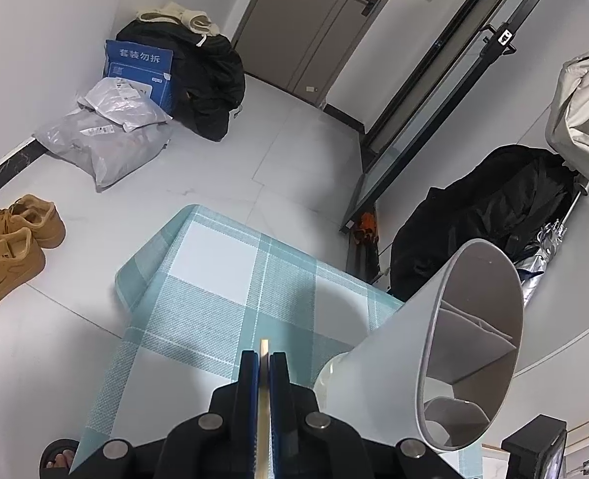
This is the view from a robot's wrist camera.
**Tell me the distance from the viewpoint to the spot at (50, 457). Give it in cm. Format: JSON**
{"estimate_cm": 30.5}

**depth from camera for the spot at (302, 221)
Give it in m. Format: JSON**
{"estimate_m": 1.139}

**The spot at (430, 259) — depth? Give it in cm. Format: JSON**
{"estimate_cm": 54.6}

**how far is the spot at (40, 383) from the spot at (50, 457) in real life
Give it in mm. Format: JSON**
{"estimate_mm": 155}

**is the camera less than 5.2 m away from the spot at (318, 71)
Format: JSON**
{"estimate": true}

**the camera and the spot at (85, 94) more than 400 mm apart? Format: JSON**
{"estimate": true}

